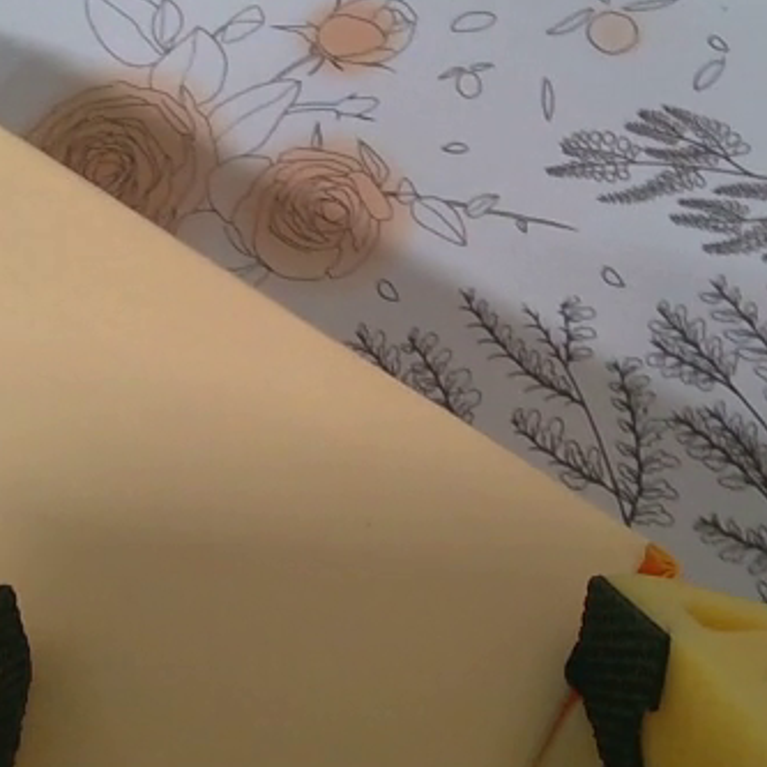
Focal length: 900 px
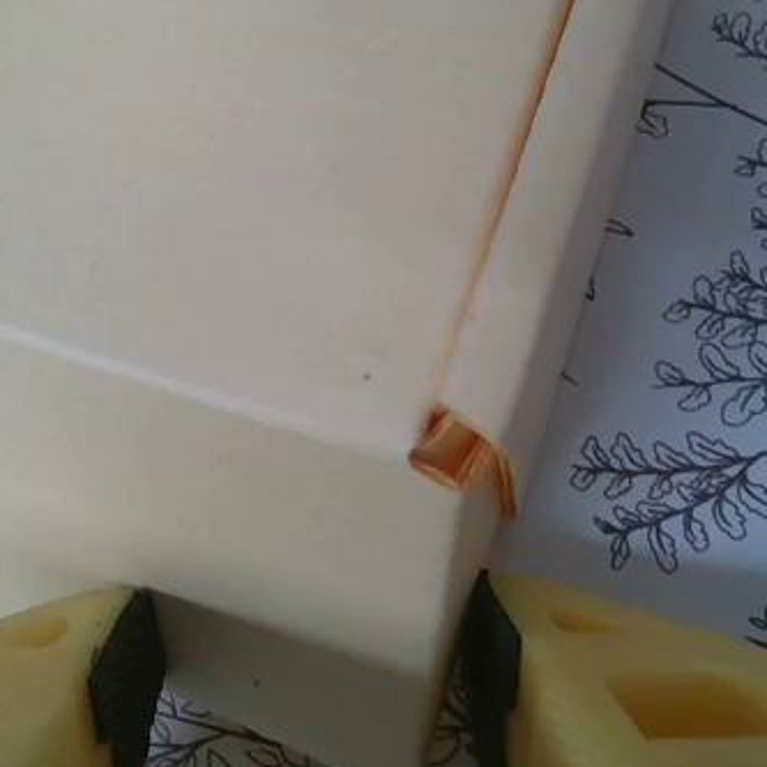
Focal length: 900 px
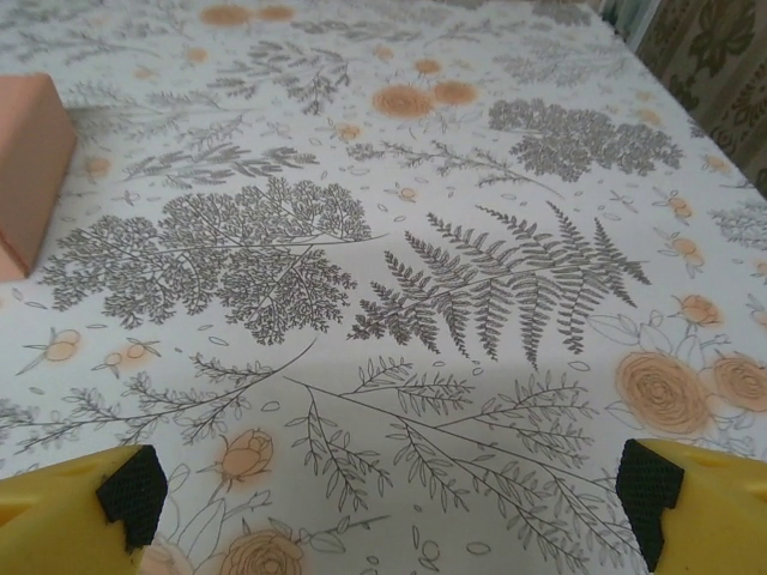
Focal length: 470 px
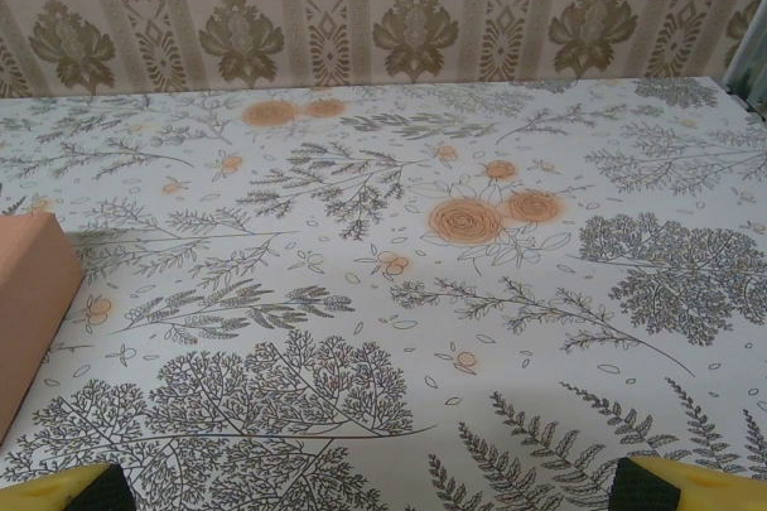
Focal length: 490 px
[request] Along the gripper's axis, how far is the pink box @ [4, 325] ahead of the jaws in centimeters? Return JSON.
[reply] {"value_cm": 10.2}
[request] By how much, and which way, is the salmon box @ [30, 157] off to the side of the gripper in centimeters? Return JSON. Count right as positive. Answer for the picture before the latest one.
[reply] {"right_cm": -17.0}
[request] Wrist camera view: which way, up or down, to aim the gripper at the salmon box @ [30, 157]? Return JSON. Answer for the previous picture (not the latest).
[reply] {"value": "up"}
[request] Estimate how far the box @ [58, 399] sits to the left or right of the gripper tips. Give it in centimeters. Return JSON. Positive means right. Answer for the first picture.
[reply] {"right_cm": -3.0}
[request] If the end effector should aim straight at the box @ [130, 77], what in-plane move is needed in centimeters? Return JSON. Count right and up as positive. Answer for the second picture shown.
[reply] {"right_cm": -1.8, "up_cm": 5.1}
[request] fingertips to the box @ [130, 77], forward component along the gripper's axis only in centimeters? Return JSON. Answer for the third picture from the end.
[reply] {"value_cm": 2.5}
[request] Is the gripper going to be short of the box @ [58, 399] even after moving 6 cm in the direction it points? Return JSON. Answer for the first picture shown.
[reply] {"value": false}
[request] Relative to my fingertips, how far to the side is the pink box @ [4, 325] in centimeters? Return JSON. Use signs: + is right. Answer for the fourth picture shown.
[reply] {"right_cm": -14.4}
